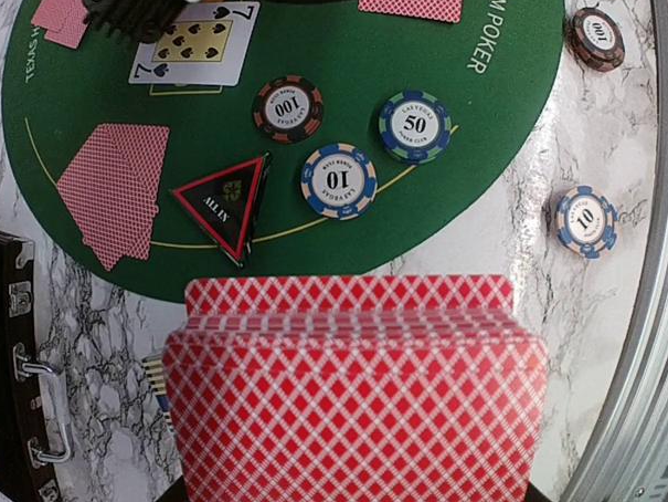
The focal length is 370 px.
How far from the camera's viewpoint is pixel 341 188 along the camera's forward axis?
0.196 meters

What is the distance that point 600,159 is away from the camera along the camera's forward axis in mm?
190

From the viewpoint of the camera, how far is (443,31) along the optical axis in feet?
0.639

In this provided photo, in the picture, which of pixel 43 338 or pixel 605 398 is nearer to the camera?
pixel 605 398

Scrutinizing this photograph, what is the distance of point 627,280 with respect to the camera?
19.3cm

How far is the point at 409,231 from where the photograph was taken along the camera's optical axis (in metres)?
0.206

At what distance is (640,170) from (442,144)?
146 mm

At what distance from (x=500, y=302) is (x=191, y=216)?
201 millimetres

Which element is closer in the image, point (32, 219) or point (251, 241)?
point (251, 241)

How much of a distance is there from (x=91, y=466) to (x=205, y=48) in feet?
1.179

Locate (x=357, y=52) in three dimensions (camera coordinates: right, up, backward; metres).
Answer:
(0.013, 0.119, -0.202)

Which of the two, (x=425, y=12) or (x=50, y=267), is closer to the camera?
(x=425, y=12)

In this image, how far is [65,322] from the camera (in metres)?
0.242

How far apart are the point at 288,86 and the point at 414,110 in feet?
0.240

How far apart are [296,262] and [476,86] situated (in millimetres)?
149

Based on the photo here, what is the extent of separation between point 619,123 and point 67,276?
412 mm

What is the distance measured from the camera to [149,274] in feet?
0.746

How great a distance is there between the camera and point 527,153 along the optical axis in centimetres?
19.6

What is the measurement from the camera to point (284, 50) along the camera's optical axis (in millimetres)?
207

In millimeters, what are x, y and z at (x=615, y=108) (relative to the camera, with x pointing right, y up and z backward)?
(185, 96, -186)

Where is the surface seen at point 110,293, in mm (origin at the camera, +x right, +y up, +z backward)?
(-161, -29, -235)
